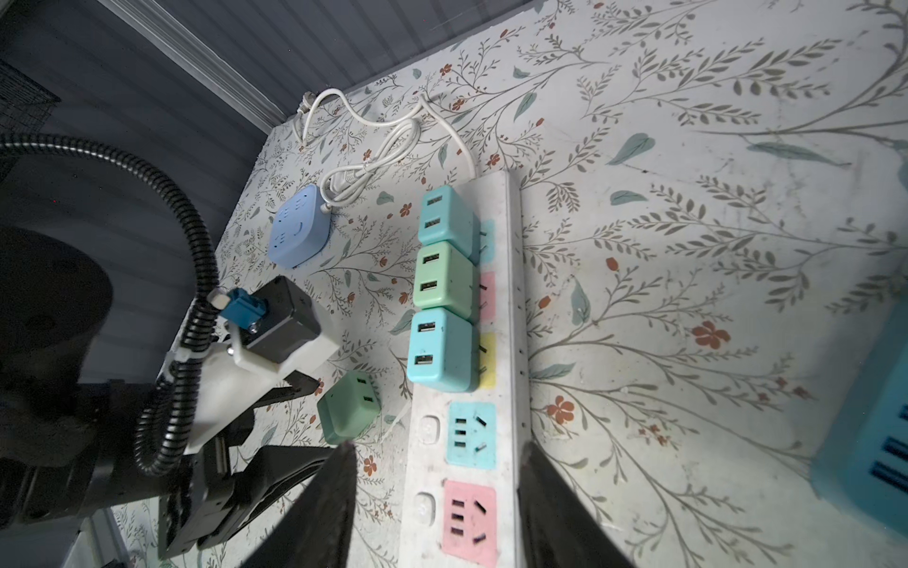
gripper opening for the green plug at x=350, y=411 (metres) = 0.053
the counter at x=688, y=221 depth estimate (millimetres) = 199
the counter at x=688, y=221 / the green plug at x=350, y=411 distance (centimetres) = 27.5
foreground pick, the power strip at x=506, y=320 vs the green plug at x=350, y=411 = power strip
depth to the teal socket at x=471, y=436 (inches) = 7.7
